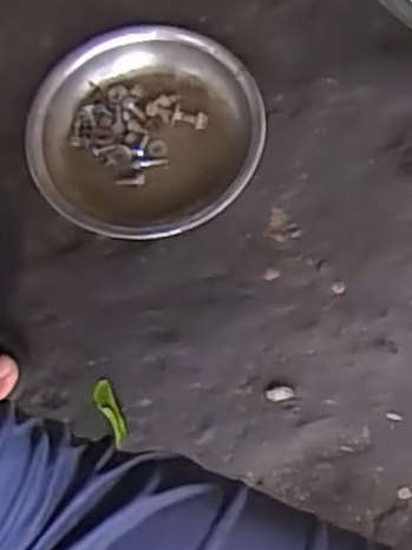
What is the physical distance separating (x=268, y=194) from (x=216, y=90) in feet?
0.38

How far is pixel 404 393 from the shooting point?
2.113 feet

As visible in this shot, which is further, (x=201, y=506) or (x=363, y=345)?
(x=363, y=345)

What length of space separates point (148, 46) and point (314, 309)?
0.29 m

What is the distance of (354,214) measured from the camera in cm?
69.4

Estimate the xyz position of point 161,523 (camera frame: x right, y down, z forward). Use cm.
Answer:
(-1.6, 8.9, 27.6)

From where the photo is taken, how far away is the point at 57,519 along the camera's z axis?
0.28 metres

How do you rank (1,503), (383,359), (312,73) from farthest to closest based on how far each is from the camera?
(312,73), (383,359), (1,503)

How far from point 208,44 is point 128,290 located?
0.24 metres

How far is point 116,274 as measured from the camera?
0.70m

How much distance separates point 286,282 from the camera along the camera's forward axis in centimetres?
68.2

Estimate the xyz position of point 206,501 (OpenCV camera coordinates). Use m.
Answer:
(0.000, 0.083, 0.281)

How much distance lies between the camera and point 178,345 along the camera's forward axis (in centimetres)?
67.2

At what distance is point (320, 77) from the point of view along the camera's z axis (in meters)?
0.75

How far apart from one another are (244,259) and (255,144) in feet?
0.34

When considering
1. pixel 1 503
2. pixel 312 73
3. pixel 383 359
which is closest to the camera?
pixel 1 503

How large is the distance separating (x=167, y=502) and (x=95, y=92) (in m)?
0.53

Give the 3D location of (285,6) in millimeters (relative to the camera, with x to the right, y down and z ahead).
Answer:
(77, -260, 740)

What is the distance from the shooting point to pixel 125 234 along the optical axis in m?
0.68

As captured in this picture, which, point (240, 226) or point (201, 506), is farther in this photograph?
point (240, 226)

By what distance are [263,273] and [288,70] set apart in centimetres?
21.9

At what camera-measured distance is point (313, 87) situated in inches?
28.92

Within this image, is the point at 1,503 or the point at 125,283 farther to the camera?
the point at 125,283
